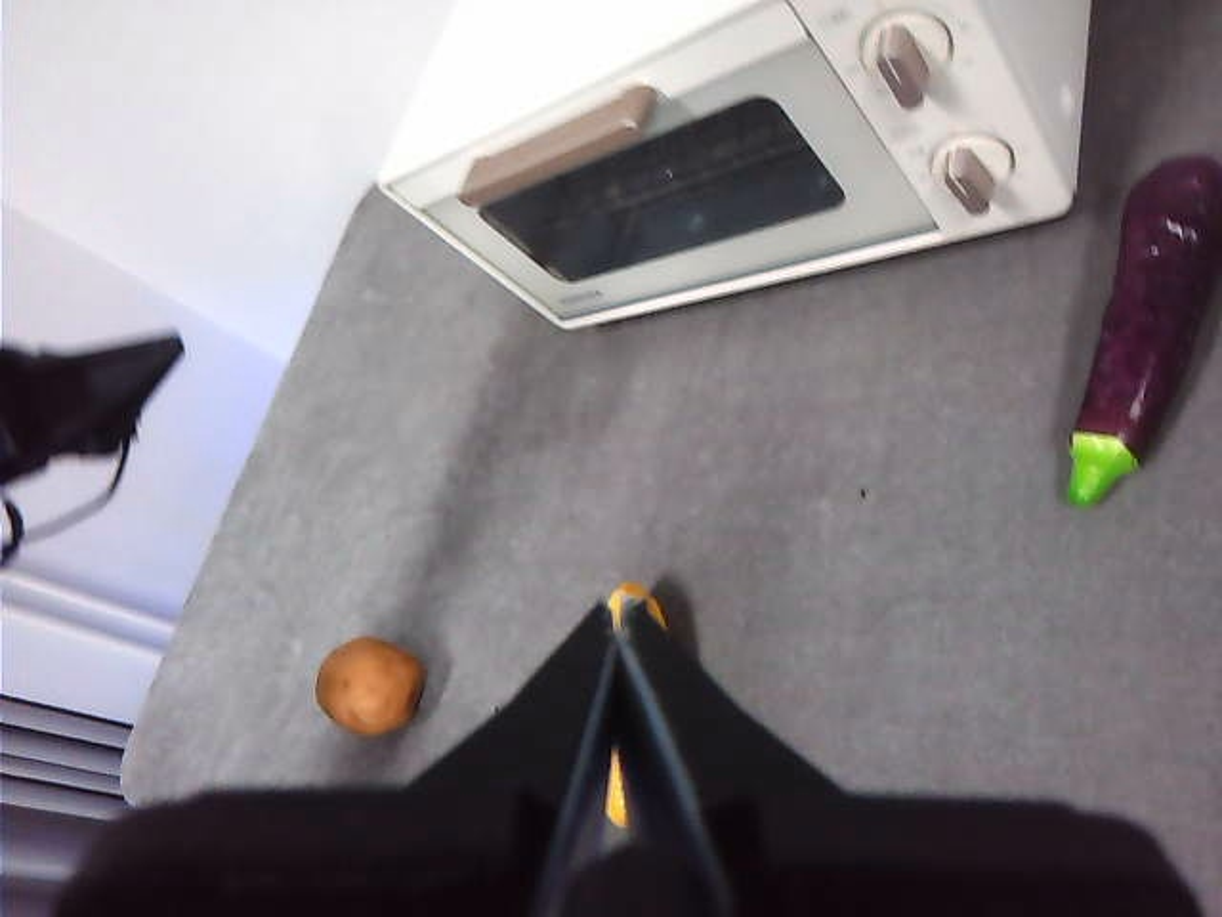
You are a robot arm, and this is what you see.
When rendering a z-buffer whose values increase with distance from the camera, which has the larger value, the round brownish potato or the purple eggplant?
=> the round brownish potato
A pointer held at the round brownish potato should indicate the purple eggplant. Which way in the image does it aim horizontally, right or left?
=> right
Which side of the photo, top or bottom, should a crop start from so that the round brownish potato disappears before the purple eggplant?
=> bottom
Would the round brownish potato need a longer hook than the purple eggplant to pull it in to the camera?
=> yes
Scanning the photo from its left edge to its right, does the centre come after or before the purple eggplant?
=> before
